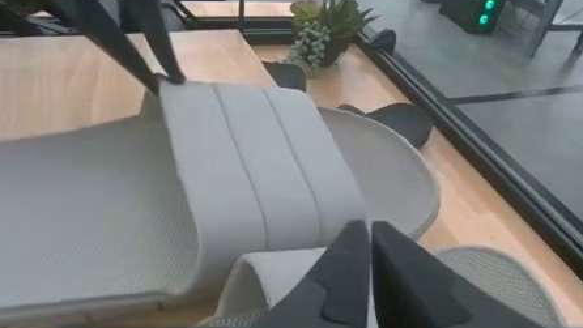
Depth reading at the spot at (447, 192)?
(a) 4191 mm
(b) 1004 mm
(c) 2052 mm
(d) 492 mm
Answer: d
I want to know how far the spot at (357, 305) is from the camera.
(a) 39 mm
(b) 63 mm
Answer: b
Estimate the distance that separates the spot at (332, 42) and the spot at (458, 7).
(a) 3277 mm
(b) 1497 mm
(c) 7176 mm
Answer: a
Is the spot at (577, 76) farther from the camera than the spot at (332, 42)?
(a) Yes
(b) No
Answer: a
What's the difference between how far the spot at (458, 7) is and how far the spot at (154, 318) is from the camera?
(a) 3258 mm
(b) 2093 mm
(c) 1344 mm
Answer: a
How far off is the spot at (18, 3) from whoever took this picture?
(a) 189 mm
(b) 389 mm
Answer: a
